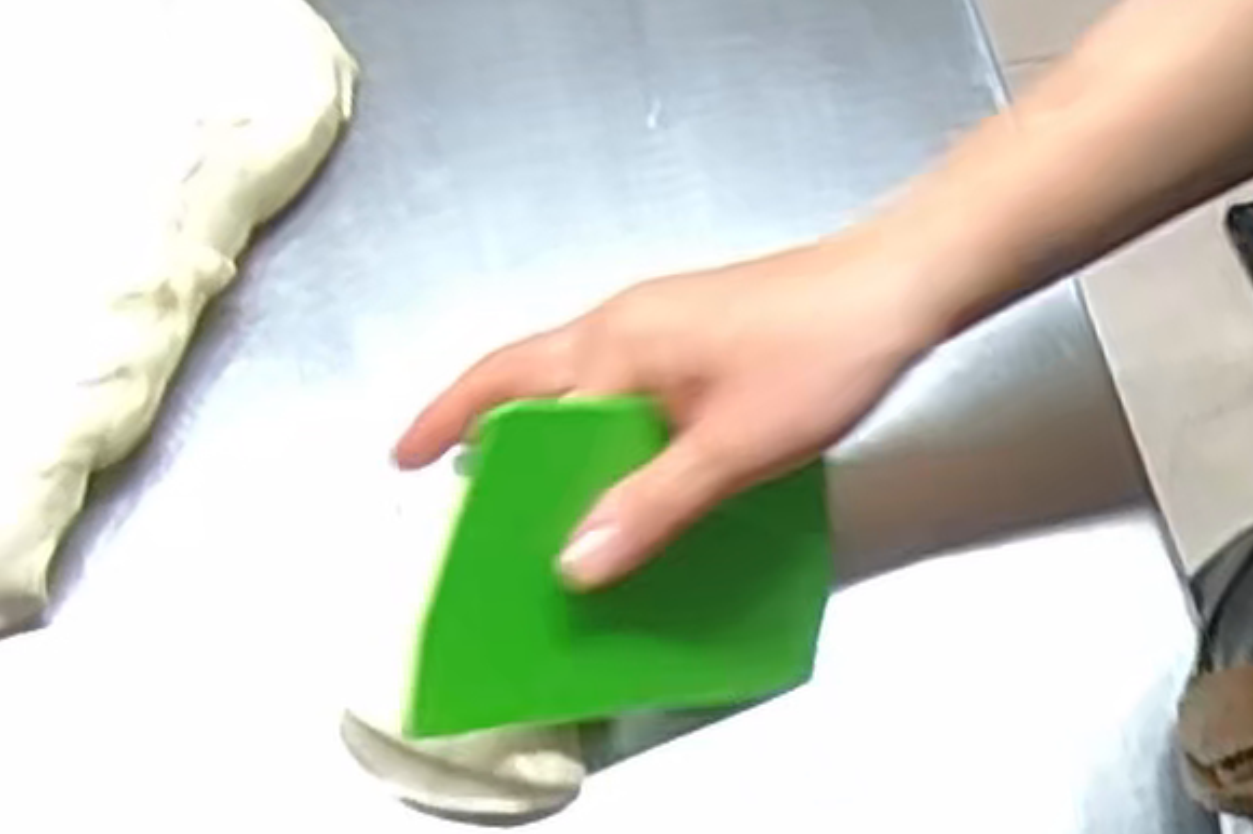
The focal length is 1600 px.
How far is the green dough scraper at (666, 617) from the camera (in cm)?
44.0
